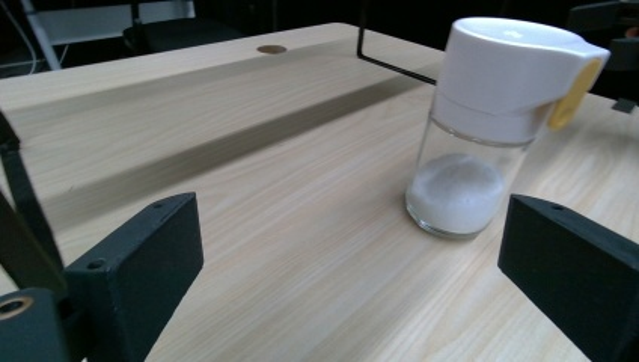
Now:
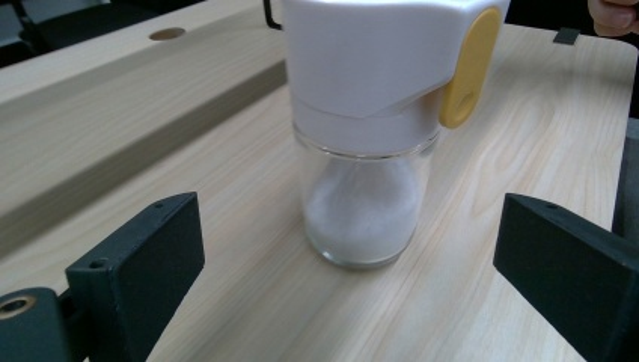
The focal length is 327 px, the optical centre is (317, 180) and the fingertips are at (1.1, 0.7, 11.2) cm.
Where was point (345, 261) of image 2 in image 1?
[437, 229]
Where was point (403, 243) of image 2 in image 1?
[483, 224]
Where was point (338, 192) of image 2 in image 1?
[447, 170]
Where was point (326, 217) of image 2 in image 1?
[433, 190]
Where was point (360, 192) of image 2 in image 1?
[465, 172]
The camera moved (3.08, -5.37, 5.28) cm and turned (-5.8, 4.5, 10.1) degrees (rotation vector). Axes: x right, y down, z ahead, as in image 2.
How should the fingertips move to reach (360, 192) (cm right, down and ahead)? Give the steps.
Same point in image 1: (465, 172)
Lens distortion: small
Corrected for the turn = (465, 172) rotated by (5.8, -4.5, -10.1) degrees = (430, 116)
Shift in y = 116 − 192 = -76 px
Pixels from centre = 116 − 180 = -64 px
Depth = (focal length × move down − pixels from centre × move ahead) / shift = (327 × (-5.37) − (-64) × 5.28) / (-76) = (-1755.99 − (-337.92)) / (-76) = -1418.07 / (-76) = 18.7 cm
Right of the camera = (x − centre x) × depth / focal length = (360 − 317) × 18.7 / 327 = 2.5 cm
Down from the camera = (y − centre y) × depth / focal length = (192 − 180) × 18.7 / 327 = 0.7 cm
Offset = (right, down, depth) − fingertips = (2.5, 0.7, 18.7) − (1.1, 0.7, 11.2) = (1.4, 0.0, 7.5) cm
Between the fingers? no
